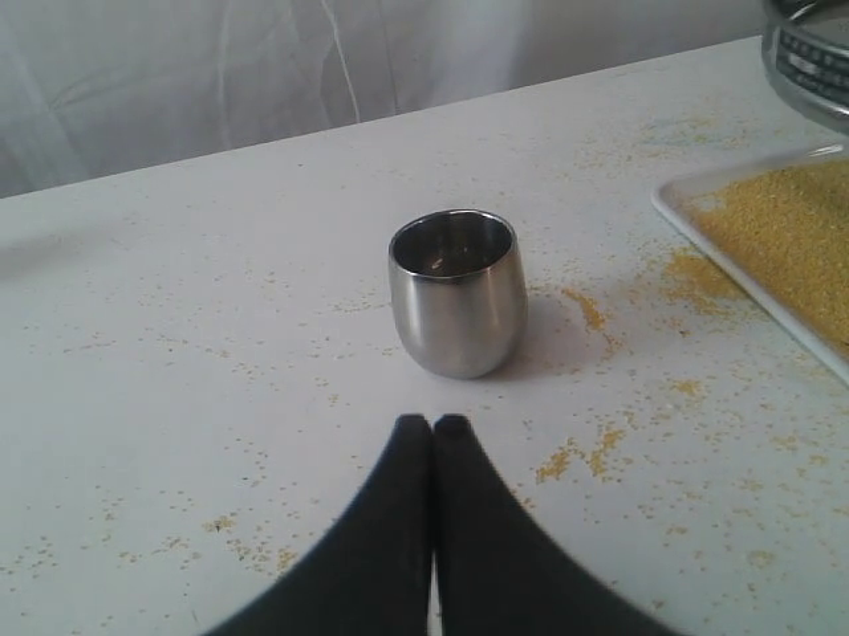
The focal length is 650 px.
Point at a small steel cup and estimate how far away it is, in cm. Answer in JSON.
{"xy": [455, 261], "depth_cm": 36.7}
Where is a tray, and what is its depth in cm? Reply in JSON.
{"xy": [682, 188], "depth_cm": 49.2}
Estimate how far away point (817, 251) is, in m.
0.409
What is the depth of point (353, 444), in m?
0.326
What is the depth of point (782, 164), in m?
0.500
